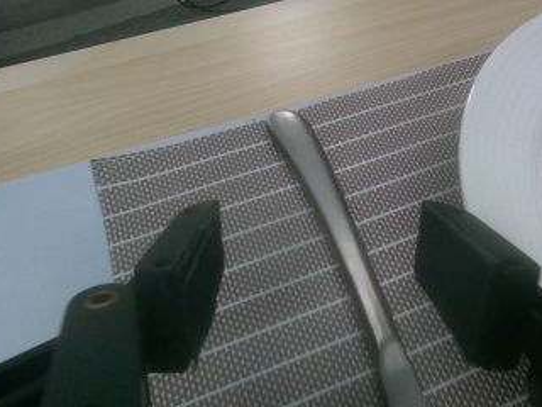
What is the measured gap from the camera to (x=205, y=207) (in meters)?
0.105

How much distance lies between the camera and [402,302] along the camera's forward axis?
0.431 ft

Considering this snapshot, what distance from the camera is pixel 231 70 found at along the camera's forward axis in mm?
204

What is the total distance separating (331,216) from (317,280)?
0.084ft

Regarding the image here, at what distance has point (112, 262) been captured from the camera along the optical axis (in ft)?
0.464

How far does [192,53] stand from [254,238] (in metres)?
0.127

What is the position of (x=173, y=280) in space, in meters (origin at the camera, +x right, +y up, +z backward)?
(-0.019, -0.015, -0.073)

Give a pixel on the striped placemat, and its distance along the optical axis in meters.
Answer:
(265, 287), 0.136 meters

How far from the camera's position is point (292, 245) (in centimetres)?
14.2

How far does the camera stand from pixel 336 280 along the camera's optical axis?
13.6 cm

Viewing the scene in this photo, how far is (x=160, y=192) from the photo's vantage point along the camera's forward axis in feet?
0.503

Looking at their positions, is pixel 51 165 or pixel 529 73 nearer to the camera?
pixel 529 73

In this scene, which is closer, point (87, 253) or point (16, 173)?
point (87, 253)

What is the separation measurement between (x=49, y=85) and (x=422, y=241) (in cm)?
21.0

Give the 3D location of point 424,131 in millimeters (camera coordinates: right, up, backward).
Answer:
(69, 32, -163)

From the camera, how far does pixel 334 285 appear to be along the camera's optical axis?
5.31 inches

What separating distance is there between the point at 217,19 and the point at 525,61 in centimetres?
16.8

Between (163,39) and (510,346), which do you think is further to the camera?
(163,39)

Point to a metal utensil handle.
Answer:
(331, 207)
